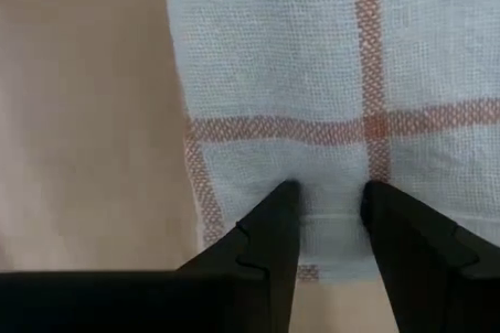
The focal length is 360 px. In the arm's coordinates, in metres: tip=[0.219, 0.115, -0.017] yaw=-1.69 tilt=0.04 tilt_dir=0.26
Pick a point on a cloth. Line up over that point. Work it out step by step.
Cloth: pixel (400, 61)
Going straight down, the gripper lands at: (338, 196)
Offset right in the picture ≈ 0.014 m
Offset up in the picture ≈ 0.041 m
Picture right, in the arm's axes = (cos(yaw), sin(yaw)) = (cos(-1.69), sin(-1.69)) = (-0.119, -0.993)
Picture up, in the arm's axes = (-sin(yaw), cos(yaw)) = (0.993, -0.119)
Move = offset right * picture right + offset up * picture up = 0.014 * (-0.119, -0.993) + 0.041 * (0.993, -0.119) = (0.039, -0.019) m
Target = tip + move = (0.219, 0.115) + (0.039, -0.019) = (0.258, 0.096) m
Distance to move = sqrt(0.039^2 + (-0.019)^2) = 0.043 m
Lined up to begin with (within 0.02 m)? 0.043 >= 0.02, so no
